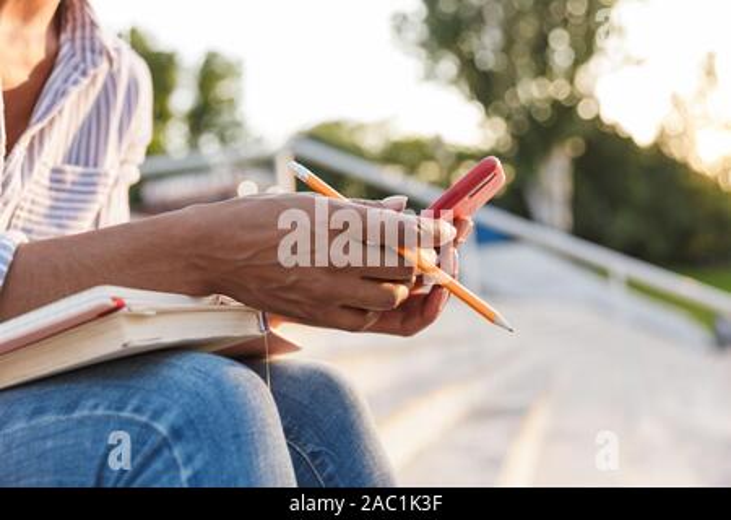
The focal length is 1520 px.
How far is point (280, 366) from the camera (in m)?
1.040
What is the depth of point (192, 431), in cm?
82.0
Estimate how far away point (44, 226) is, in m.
1.056
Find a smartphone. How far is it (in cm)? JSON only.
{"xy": [471, 190], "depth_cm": 97.8}
